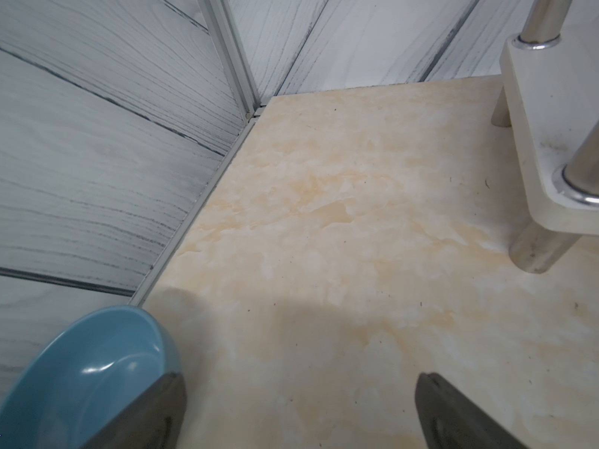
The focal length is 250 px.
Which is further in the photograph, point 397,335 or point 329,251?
point 329,251

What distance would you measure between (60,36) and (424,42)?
390mm

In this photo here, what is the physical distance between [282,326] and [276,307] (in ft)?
0.049

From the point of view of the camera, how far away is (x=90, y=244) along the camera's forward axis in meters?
0.254

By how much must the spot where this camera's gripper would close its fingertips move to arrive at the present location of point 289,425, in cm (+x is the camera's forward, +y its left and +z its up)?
(5.4, 0.4, -5.9)

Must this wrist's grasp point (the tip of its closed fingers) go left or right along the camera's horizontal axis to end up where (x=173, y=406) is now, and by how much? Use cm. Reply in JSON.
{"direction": "left", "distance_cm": 4.1}

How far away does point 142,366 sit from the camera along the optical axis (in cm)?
18.2

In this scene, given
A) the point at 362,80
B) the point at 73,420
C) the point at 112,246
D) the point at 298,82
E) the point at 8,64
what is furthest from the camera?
the point at 298,82

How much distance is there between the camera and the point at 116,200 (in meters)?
0.277

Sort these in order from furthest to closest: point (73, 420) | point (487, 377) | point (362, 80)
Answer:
1. point (362, 80)
2. point (73, 420)
3. point (487, 377)

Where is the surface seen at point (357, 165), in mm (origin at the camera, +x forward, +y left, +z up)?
(272, -61, 58)

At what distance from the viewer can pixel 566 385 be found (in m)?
0.134

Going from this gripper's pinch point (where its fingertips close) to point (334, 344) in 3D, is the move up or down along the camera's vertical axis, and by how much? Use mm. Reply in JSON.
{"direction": "down", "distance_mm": 22}

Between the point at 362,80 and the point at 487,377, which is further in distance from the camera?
the point at 362,80

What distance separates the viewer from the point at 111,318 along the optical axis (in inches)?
6.89

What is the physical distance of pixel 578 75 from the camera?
182 mm

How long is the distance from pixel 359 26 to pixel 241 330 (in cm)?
37.2

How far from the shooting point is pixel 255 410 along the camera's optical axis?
155 mm

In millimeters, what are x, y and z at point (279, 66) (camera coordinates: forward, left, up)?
(409, 31, 232)

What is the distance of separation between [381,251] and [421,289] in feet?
0.129

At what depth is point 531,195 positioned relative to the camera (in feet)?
0.480

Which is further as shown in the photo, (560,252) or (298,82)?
(298,82)

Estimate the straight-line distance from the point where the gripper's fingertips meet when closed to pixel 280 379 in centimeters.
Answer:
8.3

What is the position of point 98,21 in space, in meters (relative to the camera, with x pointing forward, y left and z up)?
(0.257, 0.201, 0.189)

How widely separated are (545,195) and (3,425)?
1.083 feet

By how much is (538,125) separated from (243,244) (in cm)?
22.9

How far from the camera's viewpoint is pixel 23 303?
0.685ft
